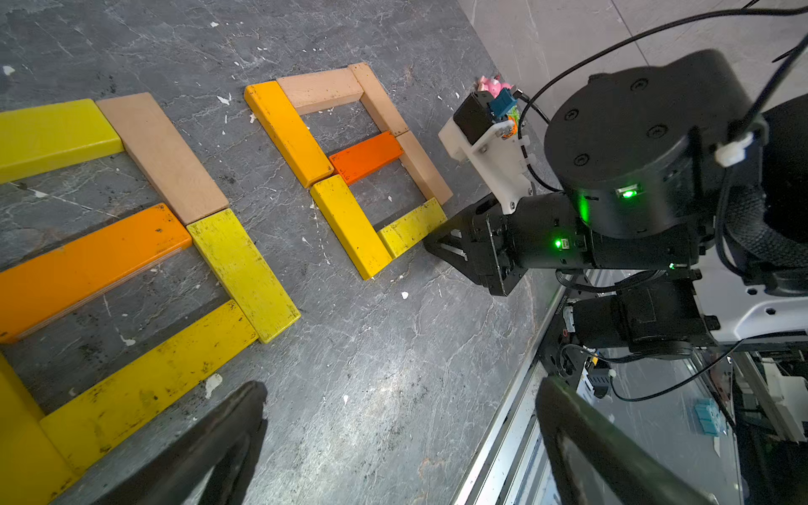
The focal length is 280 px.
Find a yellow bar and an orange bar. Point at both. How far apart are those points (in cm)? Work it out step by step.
Yellow bar: pixel (223, 243), depth ~ 19.1 cm
Orange bar: pixel (374, 153), depth ~ 29.3 cm
Difference across the image ~ 12.6 cm
Depth difference = 29.3 - 19.1 = 10.2 cm
Straight-line distance = sqrt(difference across the image**2 + depth difference**2) = sqrt(12.6**2 + 10.2**2) = 16.2 cm
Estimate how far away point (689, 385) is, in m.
0.582
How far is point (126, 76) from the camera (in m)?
0.202
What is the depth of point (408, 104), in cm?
37.0
